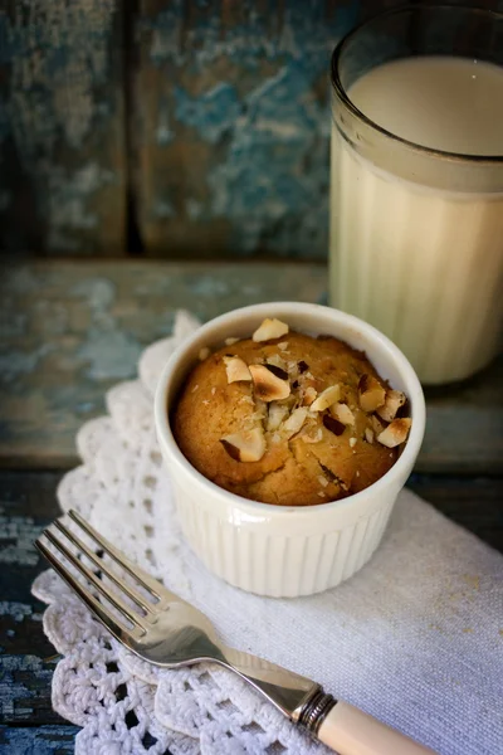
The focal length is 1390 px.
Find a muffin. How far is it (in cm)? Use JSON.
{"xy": [289, 418], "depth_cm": 43.7}
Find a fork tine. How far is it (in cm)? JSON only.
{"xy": [125, 561], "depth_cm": 44.7}
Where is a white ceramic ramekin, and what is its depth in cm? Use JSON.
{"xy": [286, 529], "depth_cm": 42.3}
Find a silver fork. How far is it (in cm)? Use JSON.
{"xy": [201, 643], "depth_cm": 43.0}
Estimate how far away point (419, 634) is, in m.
0.44
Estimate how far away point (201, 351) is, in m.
0.47
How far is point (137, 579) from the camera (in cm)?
44.3
